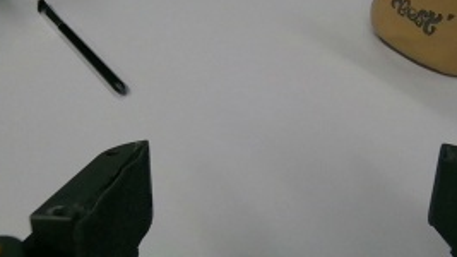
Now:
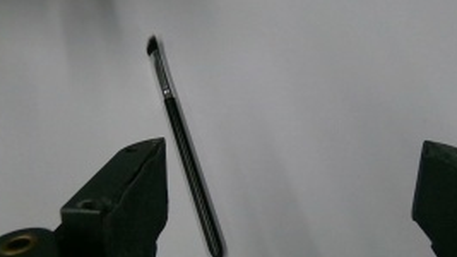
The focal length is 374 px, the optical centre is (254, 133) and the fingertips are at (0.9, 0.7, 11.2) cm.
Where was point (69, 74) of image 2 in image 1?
out of view
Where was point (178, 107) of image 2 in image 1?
[75, 32]
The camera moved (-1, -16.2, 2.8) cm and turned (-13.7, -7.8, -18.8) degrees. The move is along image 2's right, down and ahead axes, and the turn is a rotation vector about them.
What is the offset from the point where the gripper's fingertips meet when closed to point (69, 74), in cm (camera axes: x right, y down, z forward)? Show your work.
In image 1: out of view, so can't triangulate
Depth by eye ≈ 25.2 cm
Right of the camera = (x - centre x) * depth / focal length = (69 - 254) * 25.2 / 374 = -12.5 cm
Down from the camera = (y - centre y) * depth / focal length = (74 - 133) * 25.2 / 374 = -4.0 cm
From the fingertips = (right, down, depth) - fingertips = (-12.5, -4.0, 25.2) - (0.9, 0.7, 11.2) = (-13.4, -4.7, 14.0) cm
Would closing now pinch that exact spot? no
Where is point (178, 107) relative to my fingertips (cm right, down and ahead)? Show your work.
In image 1: (75, 32)
Lens distortion: small
Without the rotation = (75, 32) rotated by (13.7, 7.8, 18.8) degrees = (176, -113)
Parallax in y = -113 - 107 = -220 px
Pixels from centre = -113 - 133 = -246 px
Depth = (focal length * move down - pixels from centre * move ahead) / parallax = (374 * (-16.2) - (-246) * 2.8) / (-220) = (-6058.8 - (-688.8)) / (-220) = -5370 / (-220) = 24.4 cm
Right of the camera = (x - centre x) * depth / focal length = (178 - 254) * 24.4 / 374 = -5.0 cm
Down from the camera = (y - centre y) * depth / focal length = (107 - 133) * 24.4 / 374 = -1.7 cm
From the fingertips = (right, down, depth) - fingertips = (-5.0, -1.7, 24.4) - (0.9, 0.7, 11.2) = (-5.9, -2.4, 13.2) cm
Would closing now pinch that exact spot? no
